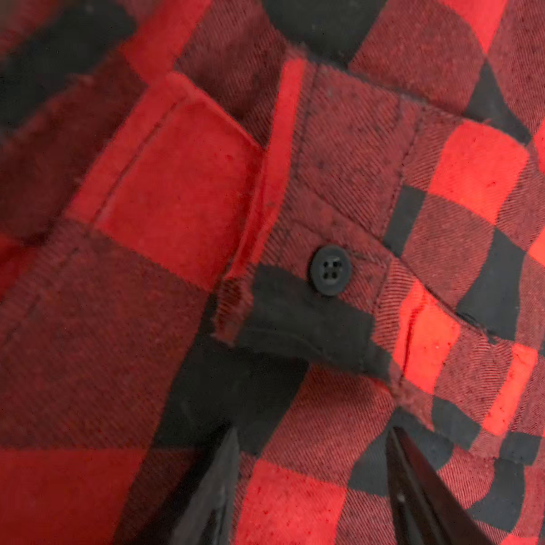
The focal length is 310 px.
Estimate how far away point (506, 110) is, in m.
0.114
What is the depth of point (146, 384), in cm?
7.9
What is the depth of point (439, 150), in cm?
10.0
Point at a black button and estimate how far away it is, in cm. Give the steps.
Location: (330, 271)
Edge pixels: (319, 292), (341, 248)
Apparent span = sqrt((341 - 319)^2 + (292 - 248)^2) = 49 px
Physical span: about 1.3 cm
Depth = focal length * physical span / apparent span = 310 * 1.3 / 49 = 8.2 cm
